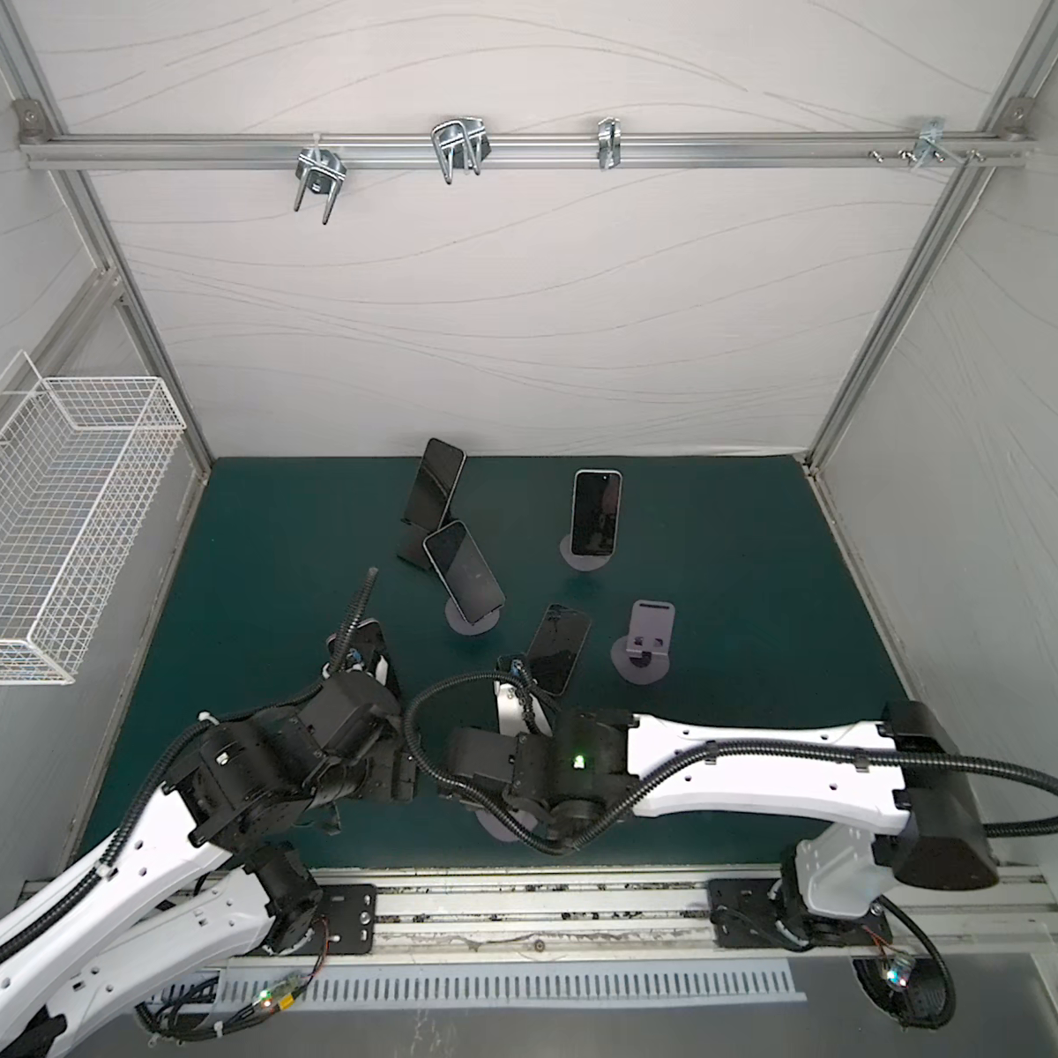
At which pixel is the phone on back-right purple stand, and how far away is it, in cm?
(594, 529), 103.7 cm
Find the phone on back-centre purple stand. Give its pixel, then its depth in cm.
(451, 549), 94.8 cm
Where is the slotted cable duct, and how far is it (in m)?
(533, 979), 0.720 m
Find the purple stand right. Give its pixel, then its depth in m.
(643, 656), 0.919 m
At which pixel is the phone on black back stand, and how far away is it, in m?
(434, 474), 1.387 m
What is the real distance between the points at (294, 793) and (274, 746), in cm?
5.8
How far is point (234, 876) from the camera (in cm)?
63.5
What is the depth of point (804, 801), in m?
0.430
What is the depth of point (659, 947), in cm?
74.7
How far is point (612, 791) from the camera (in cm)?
46.7
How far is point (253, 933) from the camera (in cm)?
61.6
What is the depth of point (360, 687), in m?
0.544
